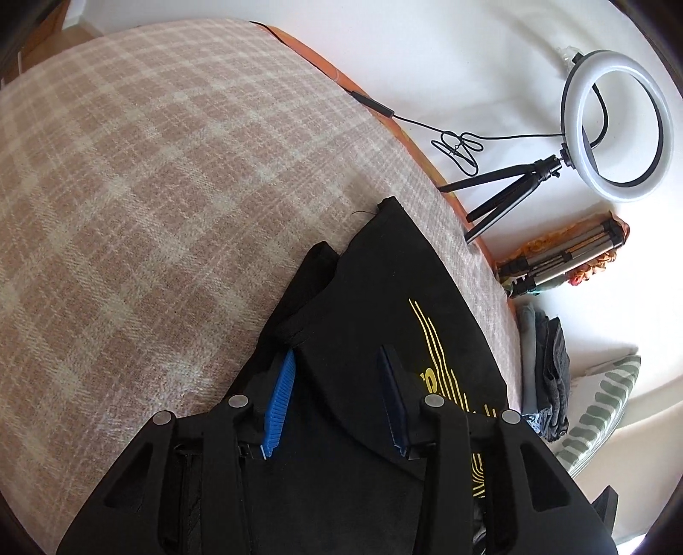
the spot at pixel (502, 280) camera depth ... 43 centimetres
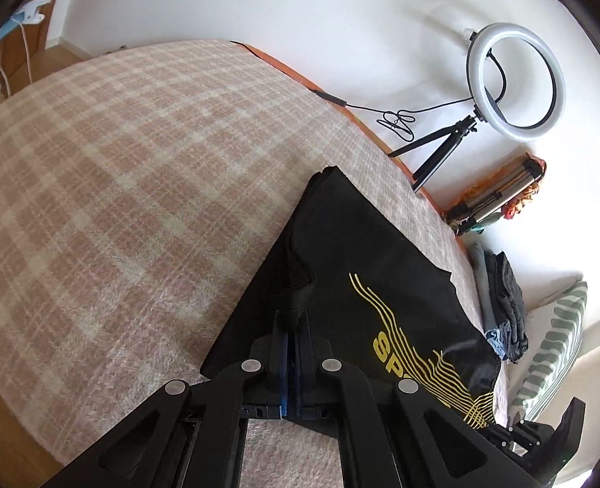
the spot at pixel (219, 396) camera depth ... 6 centimetres
